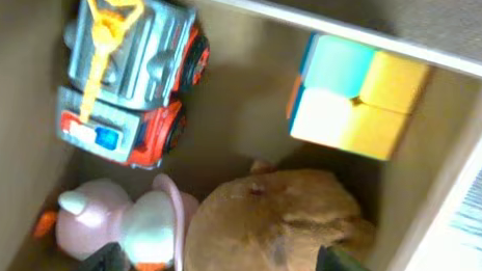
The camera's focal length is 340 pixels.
Where does the brown plush lie, in mm, relative to the point between the gripper's closed fingertips? Use camera axes x right, y down, z forward. -> (23, 1, 62)
Relative to the point where the closed fingertips meet, find the position of the pink toy along the camera axes x right, y down, z forward. Give the answer in mm. -> (-74, 13, 107)
Give the vector from the gripper fingertips to the toy truck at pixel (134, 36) in mm, in the camera frame with x right, y down, z forward. -> (-38, -78, 48)
